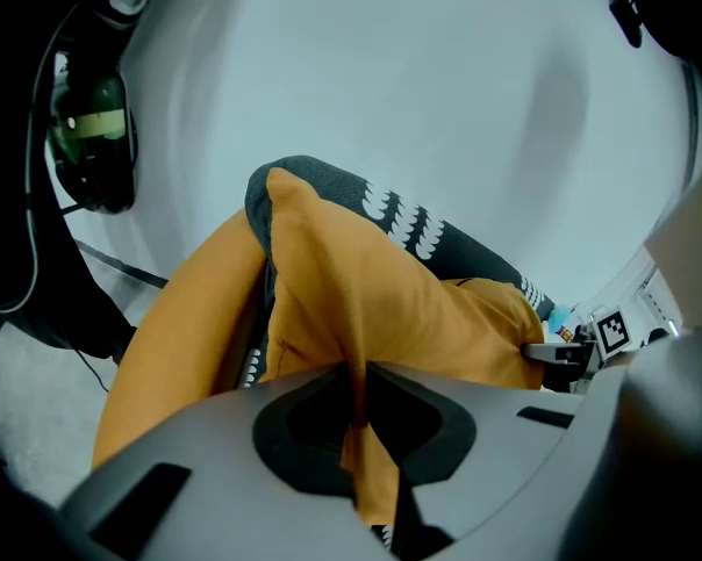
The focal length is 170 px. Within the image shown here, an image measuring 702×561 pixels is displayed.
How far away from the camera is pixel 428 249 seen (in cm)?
33.4

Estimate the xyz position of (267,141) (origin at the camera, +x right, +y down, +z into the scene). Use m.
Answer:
(-0.155, -0.258, 0.256)

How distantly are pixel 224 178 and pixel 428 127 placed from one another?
0.412 m

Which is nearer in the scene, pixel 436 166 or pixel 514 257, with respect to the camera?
pixel 436 166

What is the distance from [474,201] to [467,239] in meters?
0.092

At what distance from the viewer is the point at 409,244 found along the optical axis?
326mm

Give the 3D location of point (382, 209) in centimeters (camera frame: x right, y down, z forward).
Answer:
(5.7, -12.7, 29.6)

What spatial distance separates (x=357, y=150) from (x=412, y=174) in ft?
0.369

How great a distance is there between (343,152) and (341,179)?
0.213 feet

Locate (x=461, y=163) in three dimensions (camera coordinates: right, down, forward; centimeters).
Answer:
(22.0, -23.3, 27.4)

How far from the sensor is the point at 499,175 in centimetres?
27.9

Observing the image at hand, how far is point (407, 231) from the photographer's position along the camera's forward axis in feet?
1.045

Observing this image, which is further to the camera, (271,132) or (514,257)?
(514,257)

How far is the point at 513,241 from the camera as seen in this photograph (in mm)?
382

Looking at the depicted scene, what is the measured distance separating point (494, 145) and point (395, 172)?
233 millimetres

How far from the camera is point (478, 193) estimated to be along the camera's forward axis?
31.0cm

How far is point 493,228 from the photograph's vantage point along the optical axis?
1.189ft

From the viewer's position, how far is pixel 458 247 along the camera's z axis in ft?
1.095

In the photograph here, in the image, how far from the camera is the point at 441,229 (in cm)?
32.4

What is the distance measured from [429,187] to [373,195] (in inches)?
4.99
